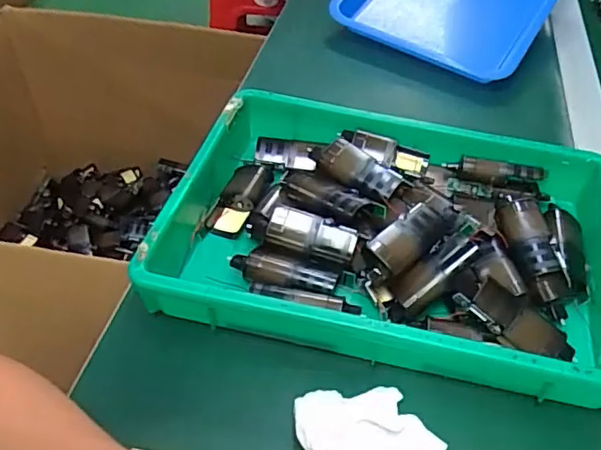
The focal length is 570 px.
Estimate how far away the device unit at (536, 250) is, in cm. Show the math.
Edge pixels: (510, 199), (558, 303)
Physical span ≈ 9.7 cm
Span in the image = sqrt((558 - 510)^2 + (303 - 199)^2) = 115 px
Distance from the camera = focal length * physical span / span in the image = 570 * 9.7 / 115 = 48.1 cm
